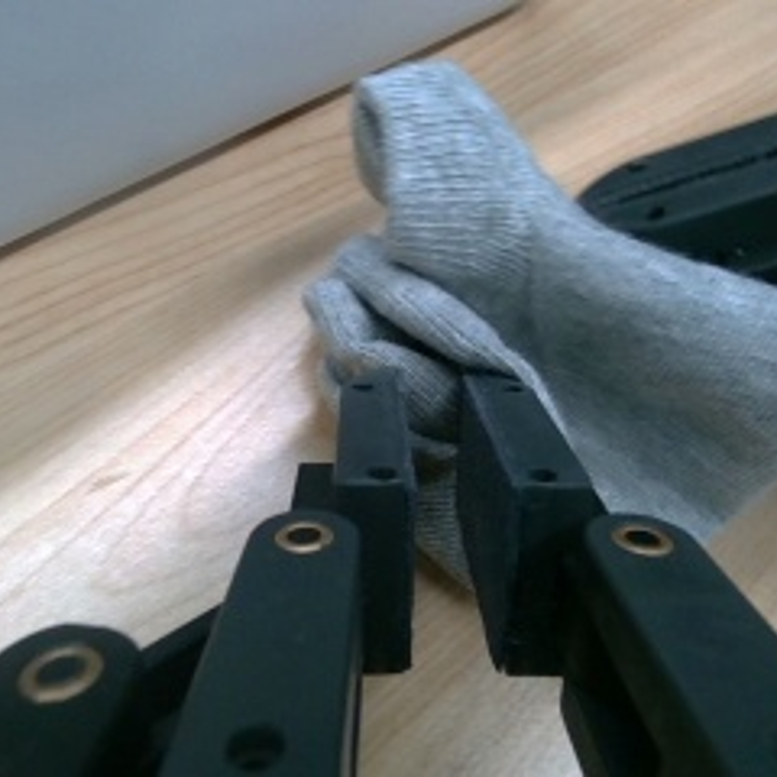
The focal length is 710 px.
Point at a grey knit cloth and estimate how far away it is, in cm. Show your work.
Position in the image: (694, 367)
Edge pixels: (340, 250), (746, 499)
Size in pixels = √((746 − 340)² + (499 − 250)²) = 476 px
Actual size ≈ 6.5 cm
Depth = focal length × actual size ÷ size in pixels = 710 × 6.5 ÷ 476 = 9.7 cm
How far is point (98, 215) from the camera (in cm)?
15.0
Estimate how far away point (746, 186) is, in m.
0.096
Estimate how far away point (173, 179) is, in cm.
15.9
